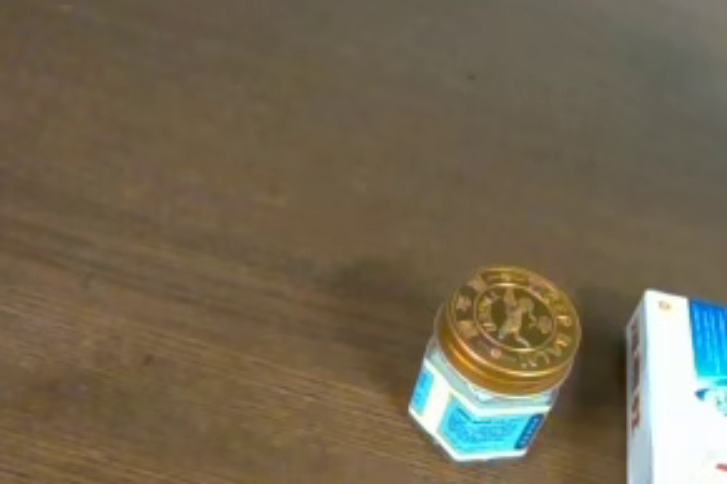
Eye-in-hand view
70mm wide hole, the round gold-coloured disc pass or not
(Y/N) Y.
So how far away from us is the round gold-coloured disc in this picture? 225mm.
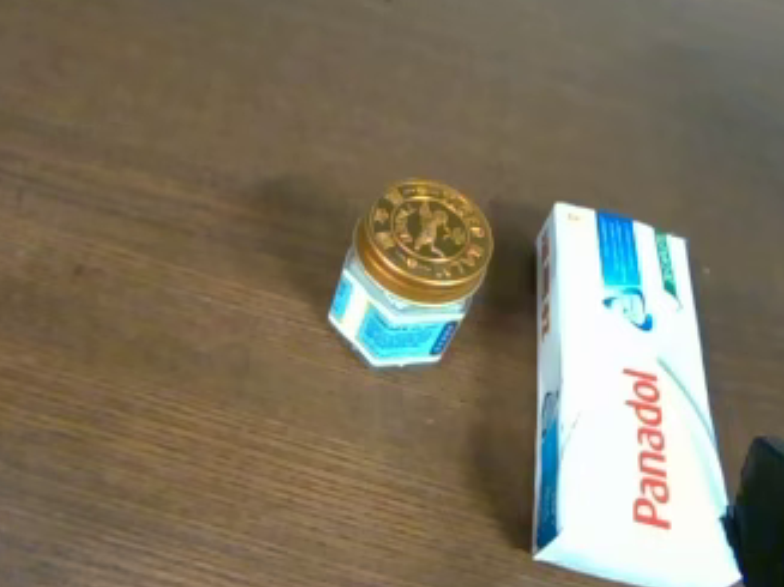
120mm wide hole, the white Panadol box pass or not
(Y/N) Y.
So how far away from us is the round gold-coloured disc in this picture? 224mm.
